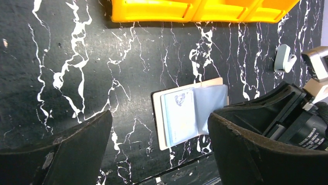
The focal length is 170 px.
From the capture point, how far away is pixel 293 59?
1.391 feet

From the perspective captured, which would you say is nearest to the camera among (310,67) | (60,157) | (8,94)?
(60,157)

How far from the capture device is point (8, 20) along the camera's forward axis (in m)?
0.180

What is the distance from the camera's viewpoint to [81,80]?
0.222m

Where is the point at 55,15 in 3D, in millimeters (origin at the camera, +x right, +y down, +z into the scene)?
(-128, -95, 200)

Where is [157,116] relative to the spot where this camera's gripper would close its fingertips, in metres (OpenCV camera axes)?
(-0.003, 0.021, 0.132)

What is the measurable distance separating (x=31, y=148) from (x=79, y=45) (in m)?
0.183

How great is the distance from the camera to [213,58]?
328 millimetres

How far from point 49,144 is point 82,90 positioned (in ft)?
0.536

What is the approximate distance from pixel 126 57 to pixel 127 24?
1.90 inches

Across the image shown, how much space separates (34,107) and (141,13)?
0.574ft

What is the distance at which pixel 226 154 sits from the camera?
0.104m

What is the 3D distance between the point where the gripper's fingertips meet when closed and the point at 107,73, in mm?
123

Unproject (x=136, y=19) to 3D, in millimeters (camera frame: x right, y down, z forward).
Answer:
(-32, -97, 217)

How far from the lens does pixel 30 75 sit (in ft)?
0.640

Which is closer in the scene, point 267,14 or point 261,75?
point 267,14

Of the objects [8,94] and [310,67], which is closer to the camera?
[8,94]

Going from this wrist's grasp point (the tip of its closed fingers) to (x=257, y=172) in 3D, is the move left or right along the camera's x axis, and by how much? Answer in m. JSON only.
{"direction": "right", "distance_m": 0.044}

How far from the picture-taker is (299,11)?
457 millimetres

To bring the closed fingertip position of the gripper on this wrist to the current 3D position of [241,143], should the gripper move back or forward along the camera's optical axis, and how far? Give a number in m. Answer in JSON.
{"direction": "back", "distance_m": 0.065}

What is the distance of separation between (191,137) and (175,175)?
0.081 m

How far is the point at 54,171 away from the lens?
0.070m

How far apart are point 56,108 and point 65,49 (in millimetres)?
76

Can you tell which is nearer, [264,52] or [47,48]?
[47,48]

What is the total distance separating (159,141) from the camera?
291mm

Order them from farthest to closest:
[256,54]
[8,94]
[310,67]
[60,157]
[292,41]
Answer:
1. [292,41]
2. [256,54]
3. [310,67]
4. [8,94]
5. [60,157]

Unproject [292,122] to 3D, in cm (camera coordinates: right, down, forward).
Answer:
(17.6, 3.8, 22.1)
